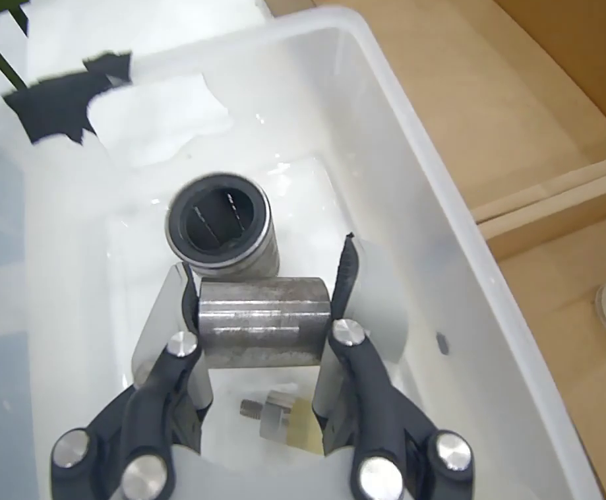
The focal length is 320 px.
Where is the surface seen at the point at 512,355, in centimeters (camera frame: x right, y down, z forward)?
(6.5, 3.3, 10.0)

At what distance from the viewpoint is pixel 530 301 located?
196 mm

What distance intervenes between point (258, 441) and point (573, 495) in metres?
0.140

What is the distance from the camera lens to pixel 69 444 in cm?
6.0

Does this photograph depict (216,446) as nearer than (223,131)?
Yes

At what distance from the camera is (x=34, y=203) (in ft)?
0.514

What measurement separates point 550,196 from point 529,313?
7.8 centimetres

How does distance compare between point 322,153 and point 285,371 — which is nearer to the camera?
point 285,371

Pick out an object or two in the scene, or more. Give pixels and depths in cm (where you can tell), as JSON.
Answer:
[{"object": "black-lined bearing", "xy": [223, 225], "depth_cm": 18.6}, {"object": "clear bin", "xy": [418, 152]}, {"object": "steel sleeve", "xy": [261, 323], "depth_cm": 10.5}]

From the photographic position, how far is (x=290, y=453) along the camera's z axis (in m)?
0.169

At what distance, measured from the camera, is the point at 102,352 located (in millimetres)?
189

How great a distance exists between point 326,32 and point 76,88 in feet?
0.409

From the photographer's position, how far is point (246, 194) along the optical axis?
15.1 cm

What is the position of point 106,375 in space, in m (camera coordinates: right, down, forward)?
(-0.125, 0.079, 0.184)

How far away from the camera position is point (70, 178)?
0.613 feet

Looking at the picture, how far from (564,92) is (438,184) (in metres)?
0.232

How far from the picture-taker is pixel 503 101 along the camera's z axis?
10.03 inches
